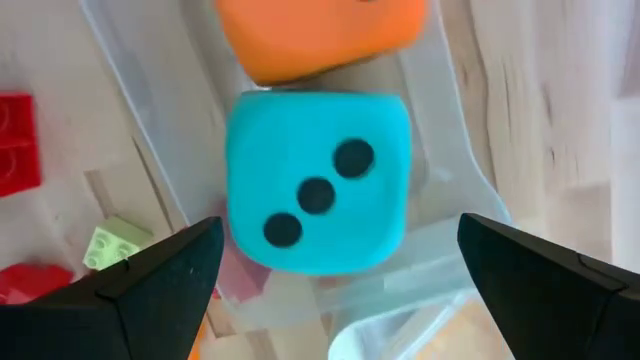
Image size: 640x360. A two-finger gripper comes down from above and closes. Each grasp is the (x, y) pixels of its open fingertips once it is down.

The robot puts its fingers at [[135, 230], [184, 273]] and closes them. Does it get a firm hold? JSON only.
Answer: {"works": false, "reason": "finger_hits_object"}

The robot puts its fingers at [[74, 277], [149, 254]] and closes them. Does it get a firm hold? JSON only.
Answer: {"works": false, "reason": "slips"}

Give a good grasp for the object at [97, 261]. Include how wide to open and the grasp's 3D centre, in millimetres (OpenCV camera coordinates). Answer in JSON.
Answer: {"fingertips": [[92, 213], [139, 260]], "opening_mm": 46, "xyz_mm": [-145, 42, 231]}

